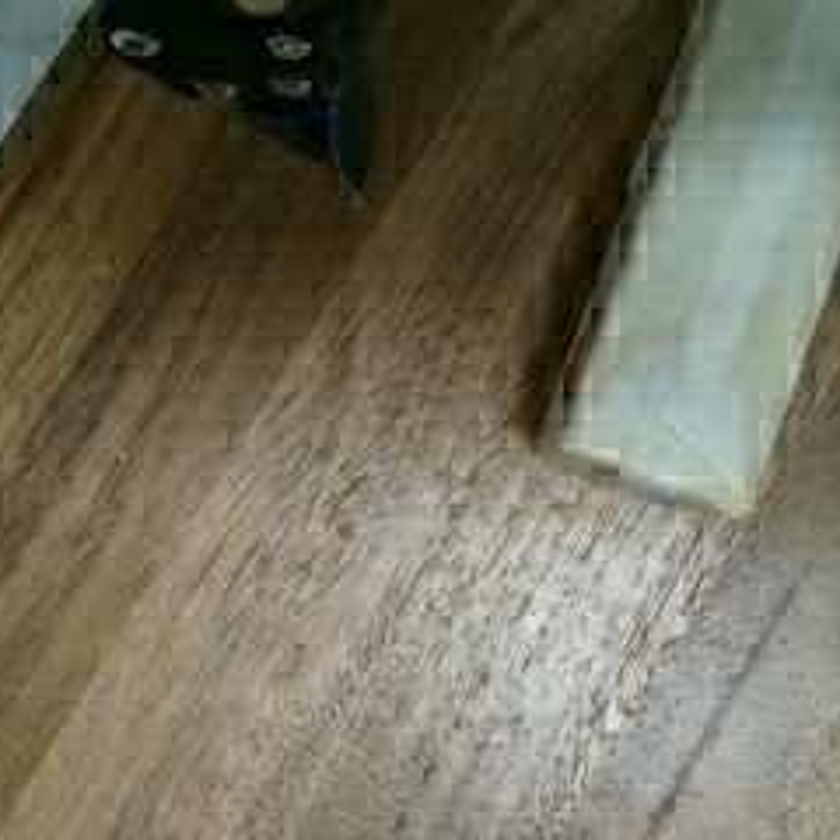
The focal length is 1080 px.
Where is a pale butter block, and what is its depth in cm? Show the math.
Location: (736, 218)
Opposite edges: (631, 192), (833, 263)
Size in the image = √((833 - 631)² + (263 - 192)²) = 214 px
Real size ≈ 3.4 cm
Distance from the camera = focal length × real size / size in the image = 1080 × 3.4 / 214 = 17.2 cm
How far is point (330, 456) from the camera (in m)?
0.200
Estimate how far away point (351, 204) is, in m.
0.203
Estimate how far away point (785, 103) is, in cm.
17.5
